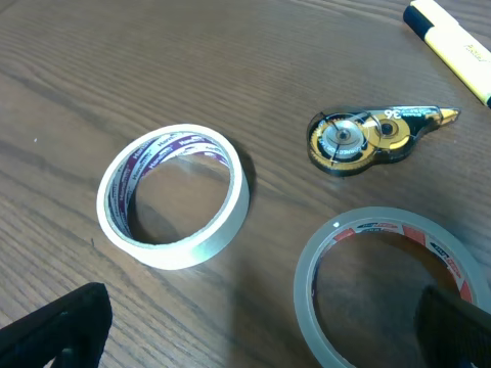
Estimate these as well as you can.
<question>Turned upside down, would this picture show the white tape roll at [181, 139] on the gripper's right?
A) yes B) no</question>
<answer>A</answer>
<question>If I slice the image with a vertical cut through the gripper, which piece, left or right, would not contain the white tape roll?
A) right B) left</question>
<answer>A</answer>
